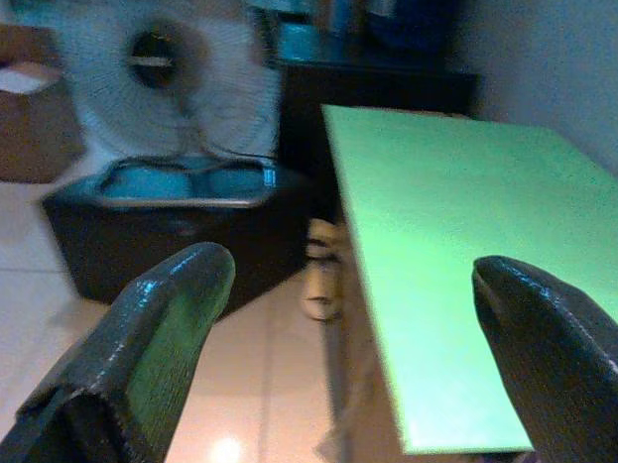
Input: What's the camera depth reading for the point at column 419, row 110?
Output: ~104.4 centimeters.
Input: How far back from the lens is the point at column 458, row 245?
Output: ~44.4 centimeters.
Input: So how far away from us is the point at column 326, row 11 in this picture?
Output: ~121.6 centimeters.
